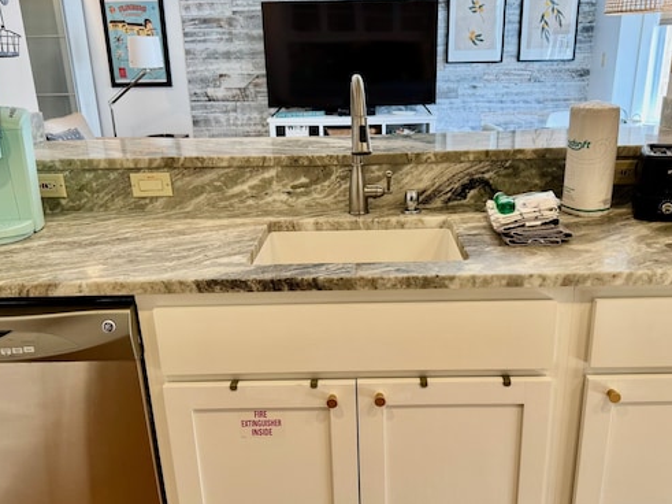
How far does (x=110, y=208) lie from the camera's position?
1750 millimetres

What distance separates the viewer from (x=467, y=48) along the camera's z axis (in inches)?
205

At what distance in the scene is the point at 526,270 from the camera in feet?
3.89

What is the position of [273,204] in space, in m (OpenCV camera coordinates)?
(-0.18, -0.13, 1.73)

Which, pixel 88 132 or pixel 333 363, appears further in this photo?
pixel 88 132

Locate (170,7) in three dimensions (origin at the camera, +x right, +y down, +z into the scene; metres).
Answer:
(-1.43, -2.11, 5.40)

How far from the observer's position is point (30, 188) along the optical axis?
1.51 m

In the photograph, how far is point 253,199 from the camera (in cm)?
173

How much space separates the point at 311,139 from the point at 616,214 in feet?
3.19

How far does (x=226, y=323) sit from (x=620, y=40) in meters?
4.31

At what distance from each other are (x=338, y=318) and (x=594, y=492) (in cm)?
70

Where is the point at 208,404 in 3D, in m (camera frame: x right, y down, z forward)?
(-0.27, 0.32, 1.29)

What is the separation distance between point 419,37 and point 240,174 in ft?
12.8

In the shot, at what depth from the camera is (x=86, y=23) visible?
549cm

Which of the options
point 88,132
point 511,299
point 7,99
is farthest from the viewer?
point 88,132

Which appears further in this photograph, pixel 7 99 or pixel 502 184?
pixel 7 99

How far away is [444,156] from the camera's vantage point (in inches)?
65.6

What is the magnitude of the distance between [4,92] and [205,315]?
1430 mm

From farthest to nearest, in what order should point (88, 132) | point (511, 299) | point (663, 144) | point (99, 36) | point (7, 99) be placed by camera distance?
point (99, 36)
point (88, 132)
point (7, 99)
point (663, 144)
point (511, 299)

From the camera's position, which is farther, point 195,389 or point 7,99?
point 7,99

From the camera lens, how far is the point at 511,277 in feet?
3.84

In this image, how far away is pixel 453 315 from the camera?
47.7 inches

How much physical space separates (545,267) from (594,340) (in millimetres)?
186
